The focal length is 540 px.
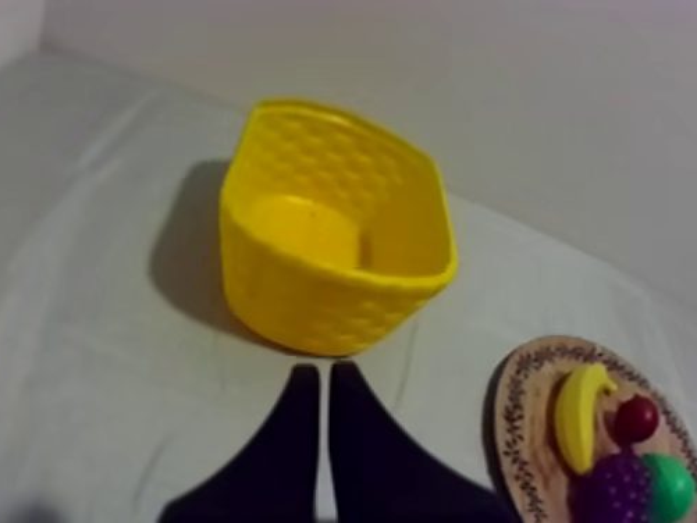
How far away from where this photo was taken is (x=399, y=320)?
1.371 ft

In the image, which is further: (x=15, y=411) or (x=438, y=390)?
(x=438, y=390)

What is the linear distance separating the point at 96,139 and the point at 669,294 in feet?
2.970

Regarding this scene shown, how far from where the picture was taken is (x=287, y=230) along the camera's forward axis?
549 mm

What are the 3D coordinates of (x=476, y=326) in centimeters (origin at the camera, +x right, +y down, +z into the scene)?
(13.7, 6.9, 56.1)

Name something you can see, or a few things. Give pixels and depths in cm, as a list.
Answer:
- banana [579, 413]: 46.6 cm
- basket [331, 230]: 57.6 cm
- board [521, 405]: 48.5 cm

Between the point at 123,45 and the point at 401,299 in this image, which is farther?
the point at 123,45

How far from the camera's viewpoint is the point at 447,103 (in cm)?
66.6

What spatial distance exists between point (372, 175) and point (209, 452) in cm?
33.4

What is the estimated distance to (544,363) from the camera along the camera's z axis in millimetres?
544

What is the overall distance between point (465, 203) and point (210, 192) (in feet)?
1.183

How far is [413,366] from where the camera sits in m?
0.487

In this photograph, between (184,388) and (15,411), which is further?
(184,388)

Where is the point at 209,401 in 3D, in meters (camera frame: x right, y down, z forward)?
(-0.101, 0.103, 0.377)

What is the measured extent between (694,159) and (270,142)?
0.613 meters

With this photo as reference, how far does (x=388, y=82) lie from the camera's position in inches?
25.82

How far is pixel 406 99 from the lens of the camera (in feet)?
2.190

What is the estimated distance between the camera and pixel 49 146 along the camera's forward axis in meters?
0.503
